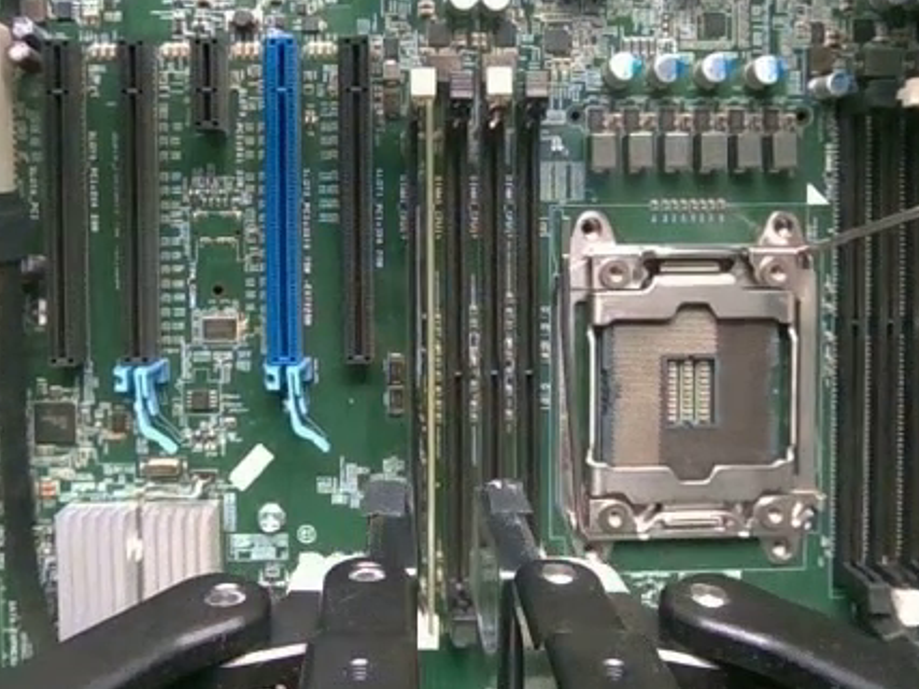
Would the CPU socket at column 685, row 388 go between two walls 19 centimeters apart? yep
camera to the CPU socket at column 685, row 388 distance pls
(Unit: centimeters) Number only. 24.4
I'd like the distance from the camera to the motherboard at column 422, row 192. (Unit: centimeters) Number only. 23.8
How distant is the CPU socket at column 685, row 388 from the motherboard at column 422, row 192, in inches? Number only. 3.7
